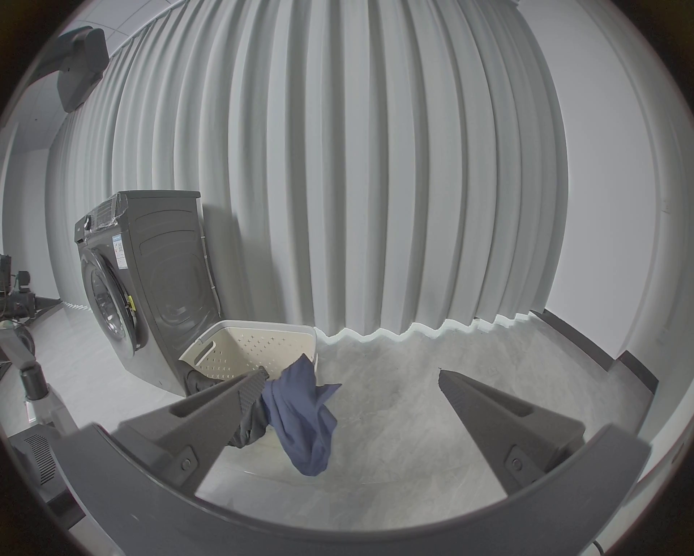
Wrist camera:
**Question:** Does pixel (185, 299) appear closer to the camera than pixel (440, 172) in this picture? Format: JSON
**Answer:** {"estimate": true}

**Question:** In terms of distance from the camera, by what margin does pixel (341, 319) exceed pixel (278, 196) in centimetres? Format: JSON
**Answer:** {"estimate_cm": 24.3}

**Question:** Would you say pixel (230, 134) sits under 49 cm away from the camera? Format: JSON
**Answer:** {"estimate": false}

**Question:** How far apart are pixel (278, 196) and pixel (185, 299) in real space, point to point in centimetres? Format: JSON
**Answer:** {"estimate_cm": 62.7}

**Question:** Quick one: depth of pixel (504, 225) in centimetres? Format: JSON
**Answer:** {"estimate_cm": 86.8}

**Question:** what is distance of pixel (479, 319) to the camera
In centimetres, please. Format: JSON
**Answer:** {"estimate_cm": 110.7}

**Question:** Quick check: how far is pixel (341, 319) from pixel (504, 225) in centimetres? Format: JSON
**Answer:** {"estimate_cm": 110.4}

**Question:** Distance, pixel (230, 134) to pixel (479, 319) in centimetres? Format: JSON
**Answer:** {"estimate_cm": 188.1}

